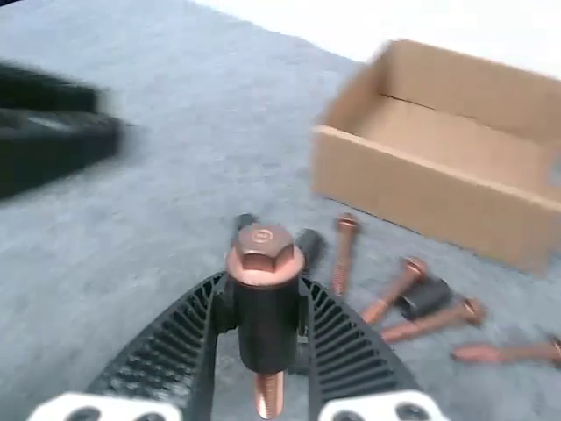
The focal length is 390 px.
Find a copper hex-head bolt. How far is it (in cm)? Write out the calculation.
Pixel: (470, 311)
Edge pixels: (383, 330), (484, 309)
Size in the image = √((484 − 383)² + (330 − 309)²) = 103 px
Physical size ≈ 7.3 cm
Distance from the camera = focal length × physical size / size in the image = 390 × 7.3 / 103 = 27.6 cm
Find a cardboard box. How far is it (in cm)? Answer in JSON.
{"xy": [439, 140], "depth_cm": 39.9}
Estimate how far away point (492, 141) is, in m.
0.402
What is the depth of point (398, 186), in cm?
29.1
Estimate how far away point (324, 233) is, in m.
0.319
